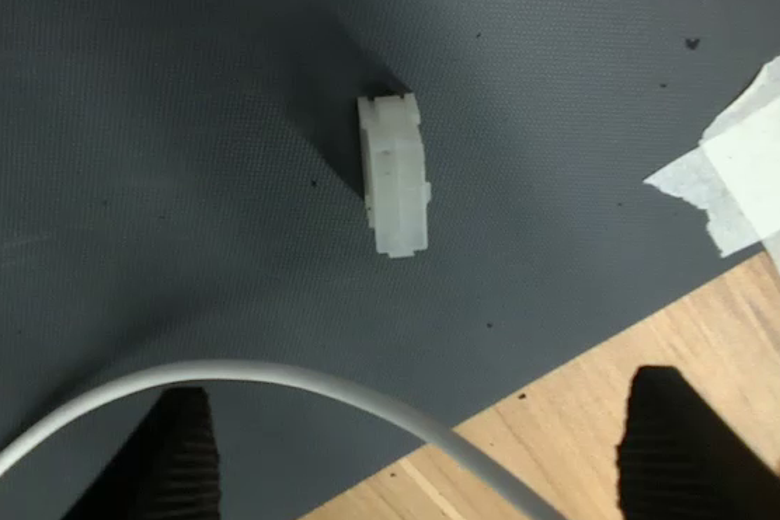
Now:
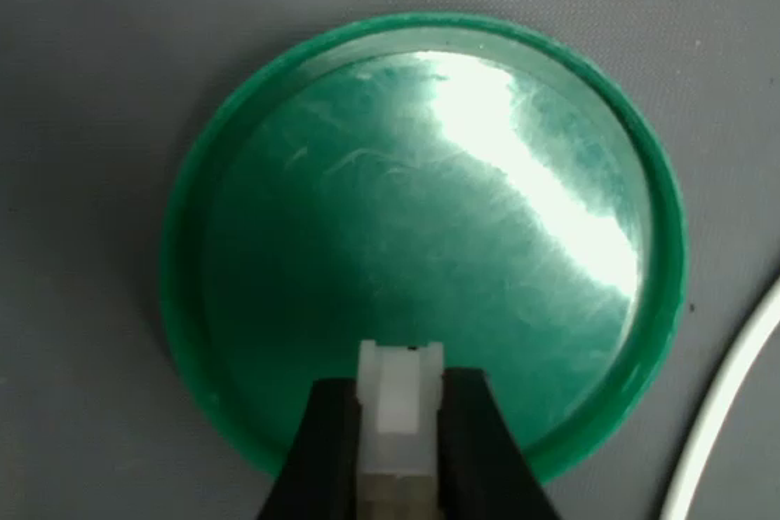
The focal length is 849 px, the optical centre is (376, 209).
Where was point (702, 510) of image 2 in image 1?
out of view
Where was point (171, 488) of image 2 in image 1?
out of view
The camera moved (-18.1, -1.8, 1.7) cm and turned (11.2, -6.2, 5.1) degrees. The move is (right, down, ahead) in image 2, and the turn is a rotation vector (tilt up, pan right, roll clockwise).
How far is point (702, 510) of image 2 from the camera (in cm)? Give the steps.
Same point in image 1: out of view, so can't triangulate
Depth ≈ 15.7 cm
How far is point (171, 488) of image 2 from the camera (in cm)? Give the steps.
Same point in image 1: out of view, so can't triangulate
Depth ≈ 15.5 cm
